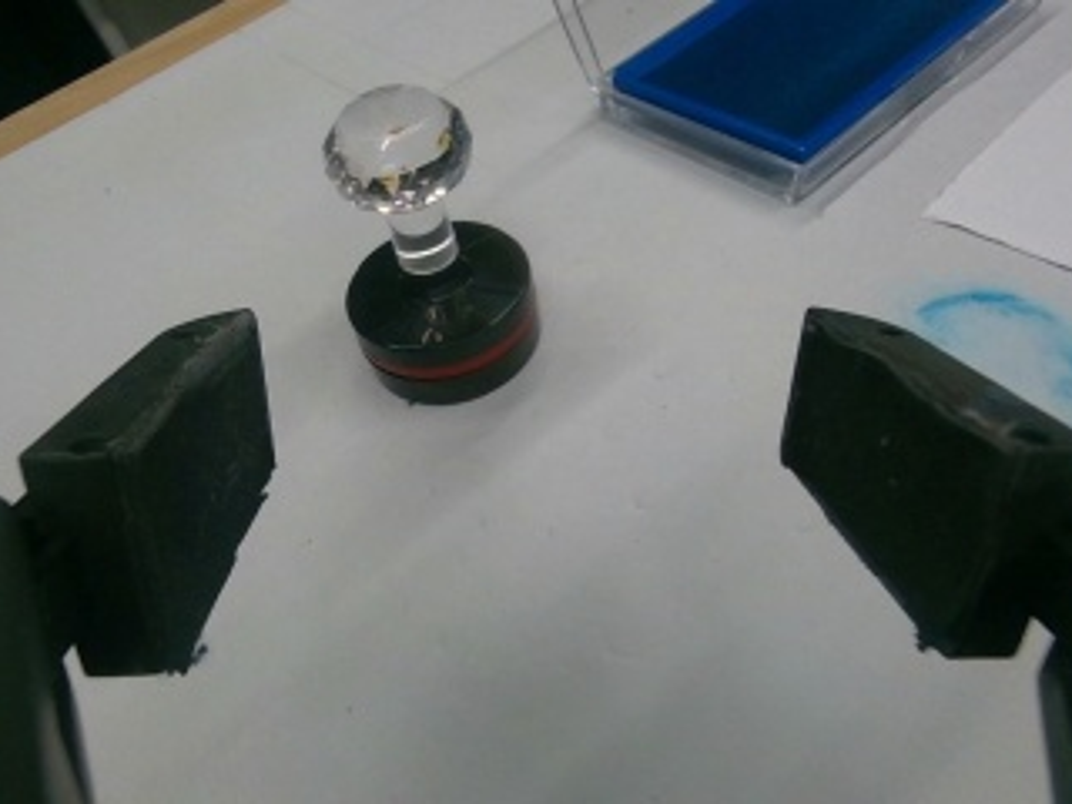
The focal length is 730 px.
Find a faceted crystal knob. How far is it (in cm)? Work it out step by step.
Pixel: (400, 139)
Endpoints: (369, 210), (466, 128)
Size in the image = √((466 - 369)² + (210 - 128)²) = 127 px
Real size ≈ 2.9 cm
Depth = focal length · real size / size in the image = 730 · 2.9 / 127 = 16.7 cm
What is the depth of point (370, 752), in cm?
15.3
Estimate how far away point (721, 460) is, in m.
0.178
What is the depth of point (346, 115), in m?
0.166
